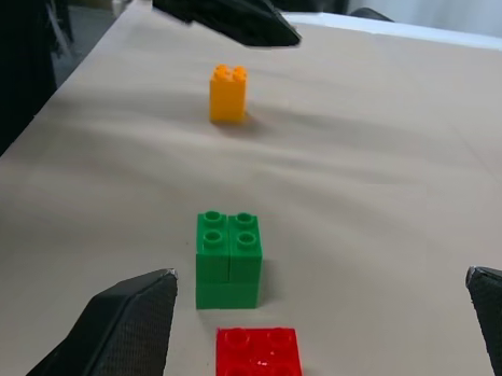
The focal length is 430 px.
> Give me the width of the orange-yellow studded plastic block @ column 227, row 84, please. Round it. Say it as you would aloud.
three centimetres
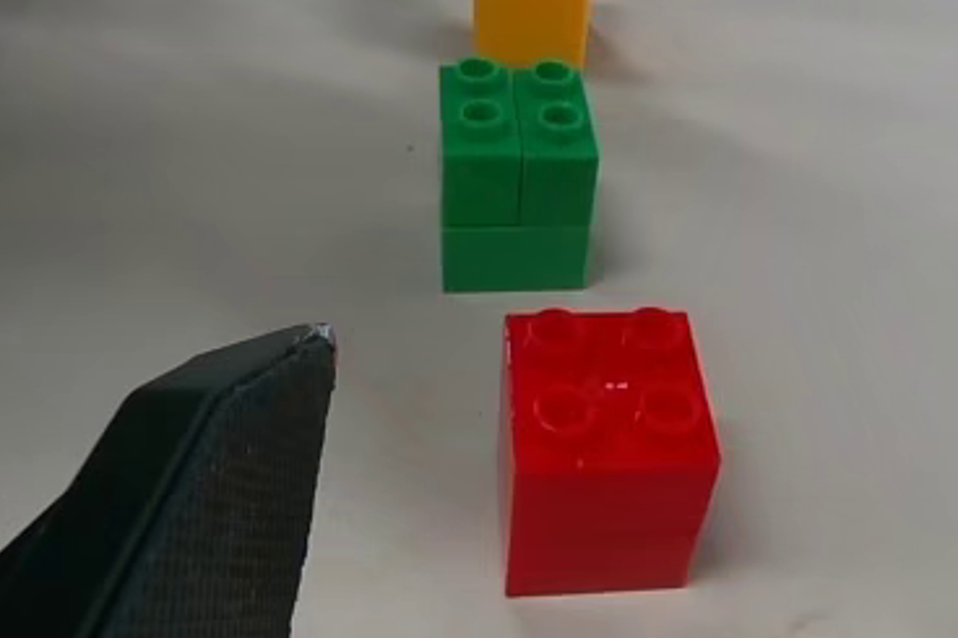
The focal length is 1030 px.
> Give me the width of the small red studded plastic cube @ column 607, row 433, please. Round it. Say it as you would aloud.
three centimetres
